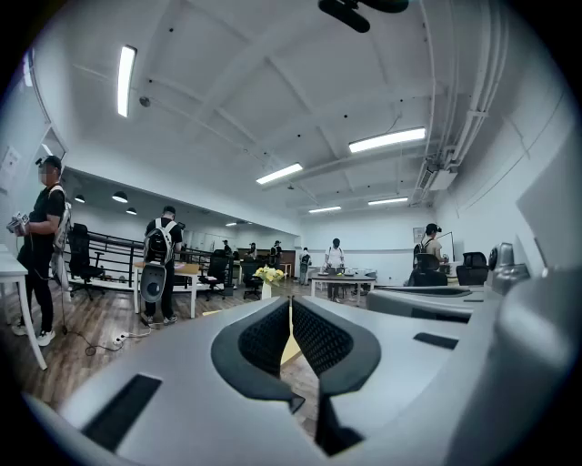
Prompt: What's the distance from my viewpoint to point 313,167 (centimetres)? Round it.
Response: 356 cm

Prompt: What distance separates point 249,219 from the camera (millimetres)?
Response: 4366 mm

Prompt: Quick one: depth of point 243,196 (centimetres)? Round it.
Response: 418 cm

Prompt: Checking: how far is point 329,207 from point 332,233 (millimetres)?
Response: 1508 mm

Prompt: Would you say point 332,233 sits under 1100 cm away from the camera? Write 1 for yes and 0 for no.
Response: 1

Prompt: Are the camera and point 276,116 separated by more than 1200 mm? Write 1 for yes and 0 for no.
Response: 1

